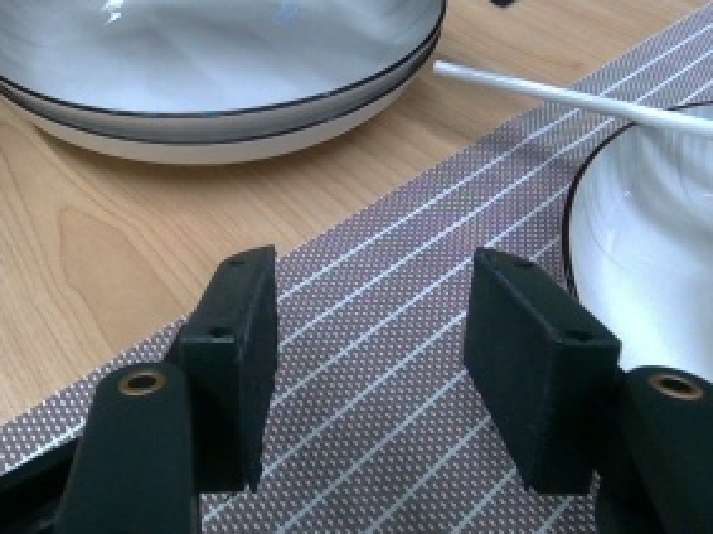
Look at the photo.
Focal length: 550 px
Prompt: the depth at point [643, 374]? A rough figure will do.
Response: roughly 7 cm

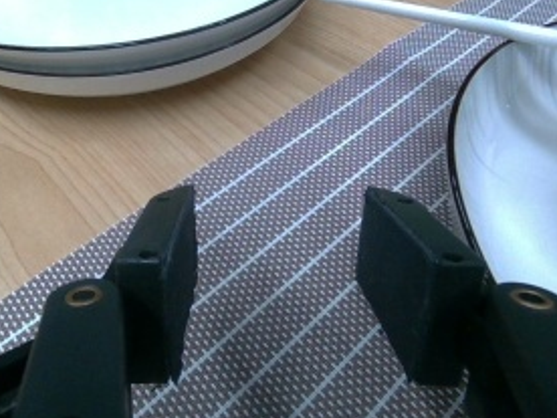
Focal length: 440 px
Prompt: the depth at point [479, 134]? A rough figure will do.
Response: roughly 14 cm

